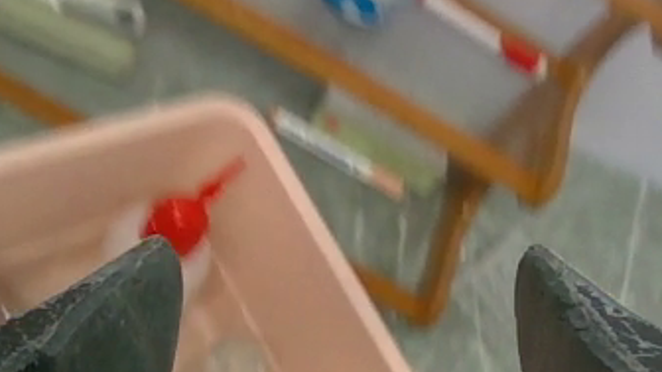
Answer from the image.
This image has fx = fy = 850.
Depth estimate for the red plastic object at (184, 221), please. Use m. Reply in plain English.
The camera is separated from the red plastic object at (184, 221) by 0.449 metres.
